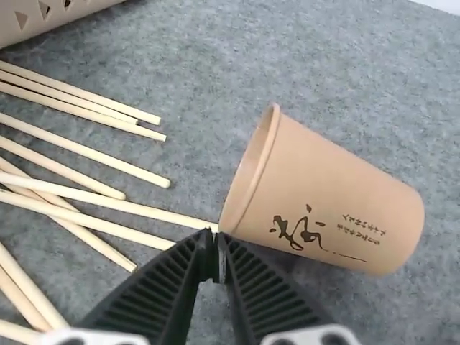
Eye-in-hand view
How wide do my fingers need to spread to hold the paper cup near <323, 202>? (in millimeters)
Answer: About 48 mm
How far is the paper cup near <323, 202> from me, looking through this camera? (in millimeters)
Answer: About 127 mm
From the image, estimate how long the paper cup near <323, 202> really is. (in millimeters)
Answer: About 87 mm
